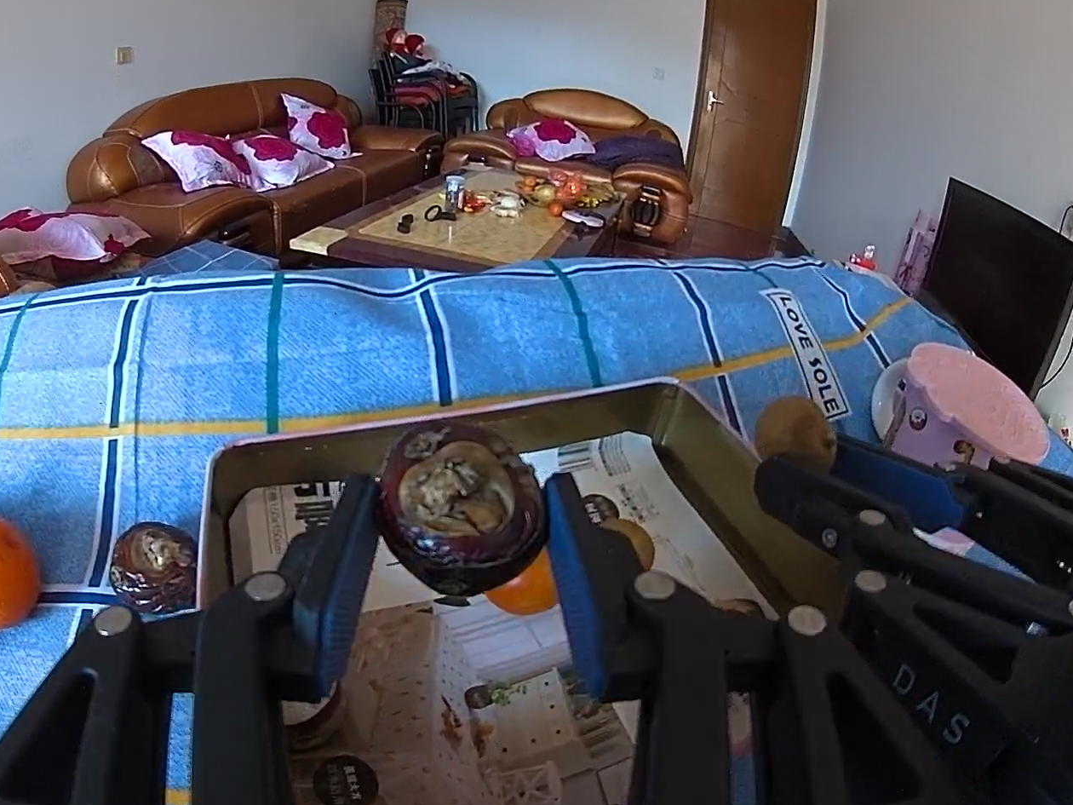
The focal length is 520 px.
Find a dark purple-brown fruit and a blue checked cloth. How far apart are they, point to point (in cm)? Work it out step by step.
Dark purple-brown fruit: at (462, 513), depth ≈ 10.1 cm
Blue checked cloth: at (70, 413), depth ≈ 19.8 cm
Difference in the image plane ≈ 18.7 cm
Depth difference = 19.8 - 10.1 = 9.7 cm
Straight-line distance = sqrt(difference in the image plane^2 + depth difference^2) = sqrt(18.7^2 + 9.7^2) = 21.1 cm
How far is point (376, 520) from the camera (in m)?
0.107
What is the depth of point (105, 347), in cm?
21.7
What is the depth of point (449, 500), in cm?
10.3
